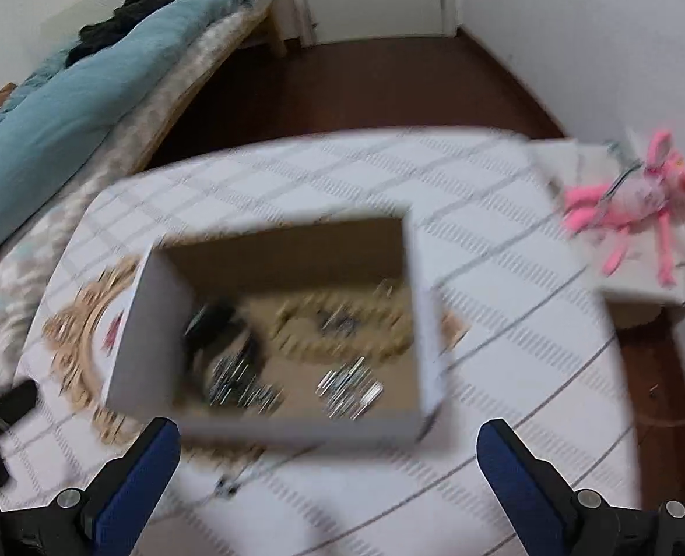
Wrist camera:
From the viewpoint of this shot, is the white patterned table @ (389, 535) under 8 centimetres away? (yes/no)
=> No
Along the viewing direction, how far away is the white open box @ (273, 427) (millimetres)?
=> Its depth is about 163 millimetres.
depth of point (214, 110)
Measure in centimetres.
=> 146.5 centimetres or so.
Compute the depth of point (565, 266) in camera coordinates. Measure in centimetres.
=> Depth: 25.0 centimetres.
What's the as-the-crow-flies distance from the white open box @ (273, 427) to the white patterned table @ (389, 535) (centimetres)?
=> Just about 9.4 centimetres.
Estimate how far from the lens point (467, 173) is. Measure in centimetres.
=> About 32.4 centimetres.
